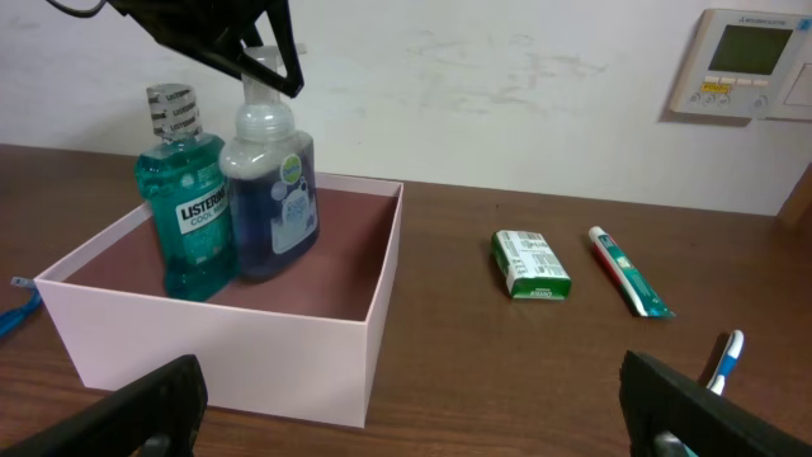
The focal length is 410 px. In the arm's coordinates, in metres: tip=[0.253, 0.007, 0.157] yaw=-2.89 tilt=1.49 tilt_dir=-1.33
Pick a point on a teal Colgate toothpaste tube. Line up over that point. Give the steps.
Teal Colgate toothpaste tube: at (647, 304)
Spot straight below the gripper: below the picture
Offset right in the picture: about 0.247 m
Offset up in the picture: about 0.240 m
Picture right, in the arm's axes = (cos(yaw), sin(yaw)) = (cos(-2.89), sin(-2.89)) = (-0.969, -0.249)
Picture up, in the arm's axes = (-sin(yaw), cos(yaw)) = (0.249, -0.969)
Move = offset right * picture right + offset up * picture up = 0.247 * (-0.969, -0.249) + 0.240 * (0.249, -0.969) = (-0.180, -0.294) m
Target = tip + move = (0.253, 0.007) + (-0.180, -0.294) = (0.073, -0.287) m
Distance to move = sqrt((-0.180)^2 + (-0.294)^2) = 0.345 m
Lined up before moving (within 0.02 m)? 0.345 >= 0.02, so no
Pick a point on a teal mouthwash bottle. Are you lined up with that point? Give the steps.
Teal mouthwash bottle: at (182, 182)
Spot straight below the gripper: below the picture
Offset right in the picture: about -0.156 m
Offset up in the picture: about 0.207 m
Picture right, in the arm's axes = (cos(yaw), sin(yaw)) = (cos(-2.89), sin(-2.89)) = (-0.969, -0.249)
Picture up, in the arm's axes = (-sin(yaw), cos(yaw)) = (0.249, -0.969)
Move = offset right * picture right + offset up * picture up = -0.156 * (-0.969, -0.249) + 0.207 * (0.249, -0.969) = (0.203, -0.162) m
Target = tip + move = (0.253, 0.007) + (0.203, -0.162) = (0.456, -0.155) m
Distance to move = sqrt(0.203^2 + (-0.162)^2) = 0.260 m
Lined up (within 0.02 m)? 0.260 >= 0.02, so no
